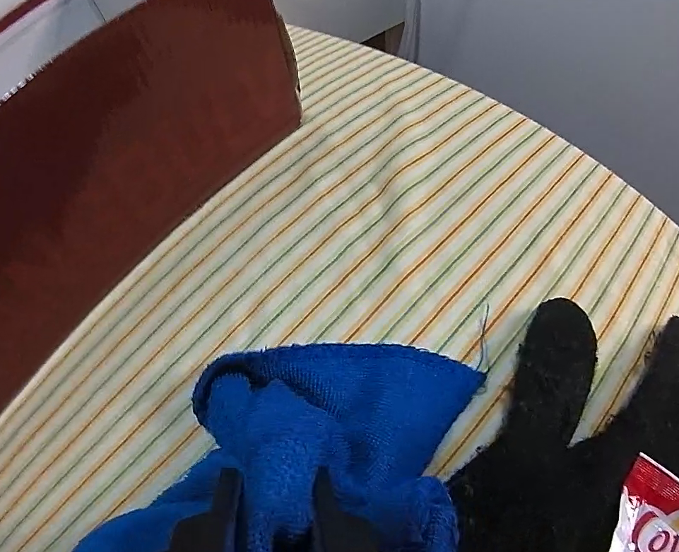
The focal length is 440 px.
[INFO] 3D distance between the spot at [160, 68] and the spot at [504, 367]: 6.3 inches.
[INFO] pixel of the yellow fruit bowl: Yellow fruit bowl not found.
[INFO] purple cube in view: No.
